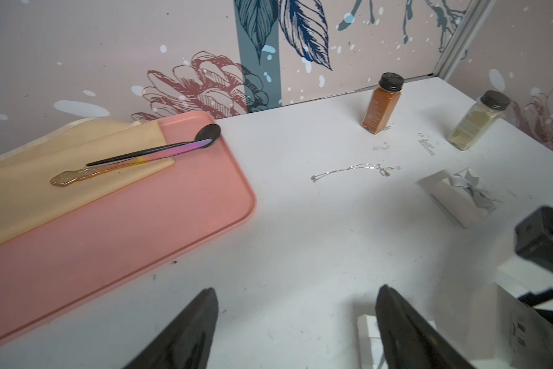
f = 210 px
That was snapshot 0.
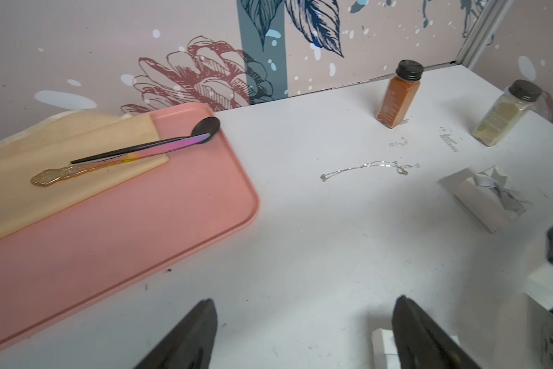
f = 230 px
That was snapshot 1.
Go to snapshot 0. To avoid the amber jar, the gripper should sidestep left.
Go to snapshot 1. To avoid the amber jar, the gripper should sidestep left.
